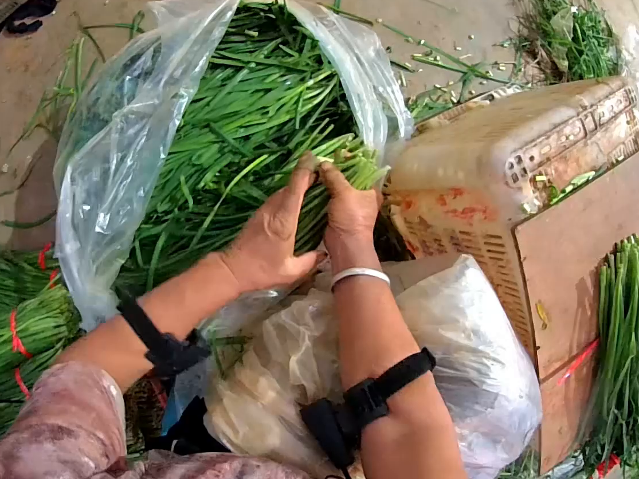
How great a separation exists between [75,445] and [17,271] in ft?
1.917

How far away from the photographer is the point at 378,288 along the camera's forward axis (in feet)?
1.124

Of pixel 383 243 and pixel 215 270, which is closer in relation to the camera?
pixel 215 270

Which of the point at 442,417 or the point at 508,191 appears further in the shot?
the point at 508,191

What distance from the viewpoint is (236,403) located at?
31.2 cm

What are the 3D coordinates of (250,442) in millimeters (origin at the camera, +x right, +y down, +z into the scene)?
(-64, 192, 289)

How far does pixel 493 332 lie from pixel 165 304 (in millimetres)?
326

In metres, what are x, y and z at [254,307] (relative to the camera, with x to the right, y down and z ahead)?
(-0.087, 0.090, 0.459)

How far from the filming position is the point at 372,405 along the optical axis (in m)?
0.262

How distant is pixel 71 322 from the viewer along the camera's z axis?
0.428m

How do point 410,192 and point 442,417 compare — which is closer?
point 442,417

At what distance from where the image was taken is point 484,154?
344 mm

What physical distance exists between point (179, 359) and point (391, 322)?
0.230 meters

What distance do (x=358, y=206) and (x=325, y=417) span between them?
21.8 cm

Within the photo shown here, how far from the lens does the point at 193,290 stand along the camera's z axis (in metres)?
0.331

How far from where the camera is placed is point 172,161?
0.452m

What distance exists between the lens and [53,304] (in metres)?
0.424

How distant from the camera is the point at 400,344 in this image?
0.986 ft

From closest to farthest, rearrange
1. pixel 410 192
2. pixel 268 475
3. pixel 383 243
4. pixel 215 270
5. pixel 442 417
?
pixel 268 475, pixel 442 417, pixel 215 270, pixel 410 192, pixel 383 243

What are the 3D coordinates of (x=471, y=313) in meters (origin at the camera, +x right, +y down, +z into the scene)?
(0.151, 0.071, 0.319)

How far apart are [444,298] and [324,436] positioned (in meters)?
0.178

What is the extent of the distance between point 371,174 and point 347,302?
144 mm

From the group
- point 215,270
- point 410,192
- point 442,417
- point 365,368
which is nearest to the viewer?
point 442,417
